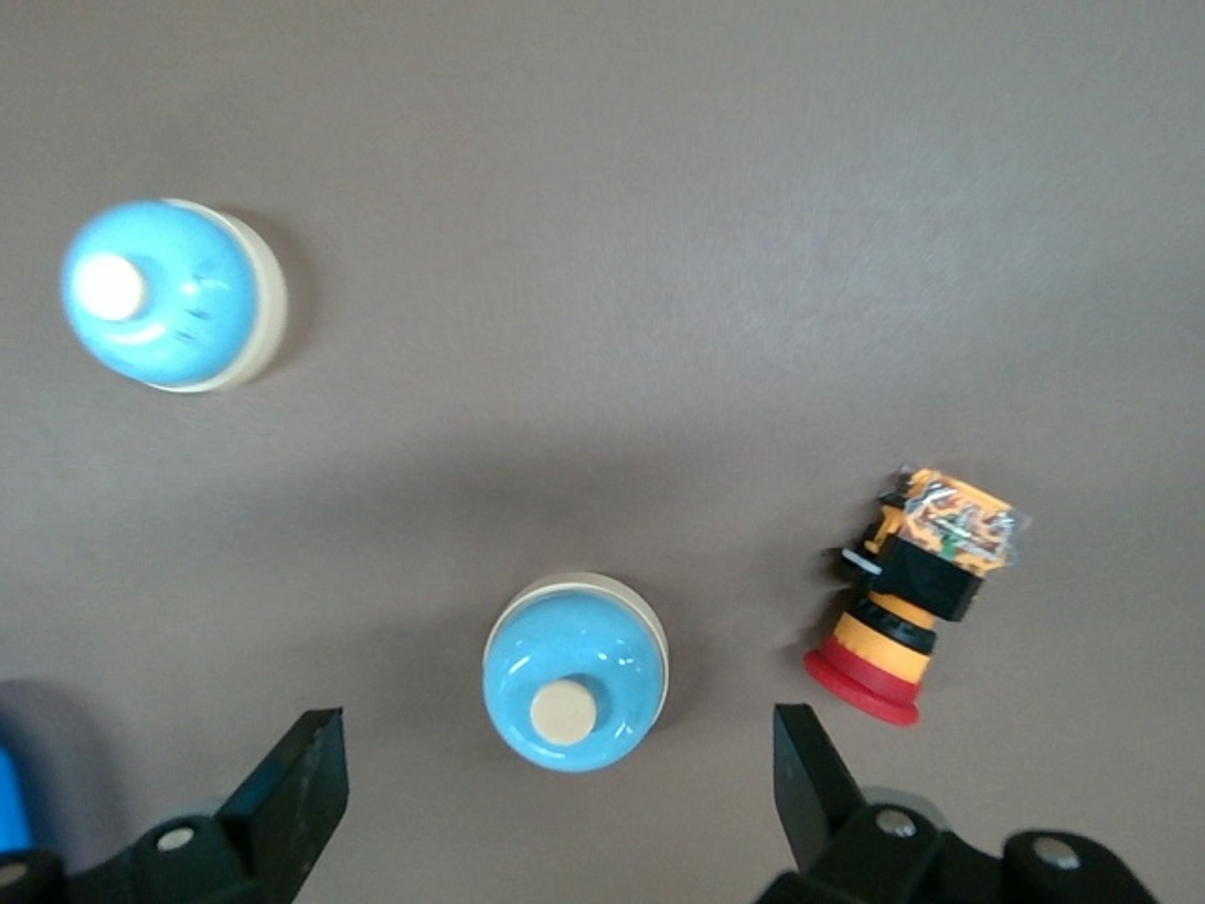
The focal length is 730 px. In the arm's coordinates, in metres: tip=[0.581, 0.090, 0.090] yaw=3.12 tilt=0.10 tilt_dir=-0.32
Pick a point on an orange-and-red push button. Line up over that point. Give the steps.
Orange-and-red push button: pixel (914, 588)
Where the gripper would land: (588, 635)
Gap right in the picture: about 0.097 m
Gap up in the picture: about 0.014 m
Picture right, in the arm's axes = (cos(yaw), sin(yaw)) = (cos(3.12), sin(3.12)) = (-1.000, 0.022)
Picture up, in the arm's axes = (-sin(yaw), cos(yaw)) = (-0.022, -1.000)
Move = gap right * picture right + gap up * picture up = 0.097 * (-1.000, 0.022) + 0.014 * (-0.022, -1.000) = (-0.097, -0.012) m
Target = tip + move = (0.581, 0.090) + (-0.097, -0.012) = (0.484, 0.078) m
Distance to move = sqrt((-0.097)^2 + (-0.012)^2) = 0.098 m
Lined up before the move (within 0.02 m)? 0.098 >= 0.02, so no
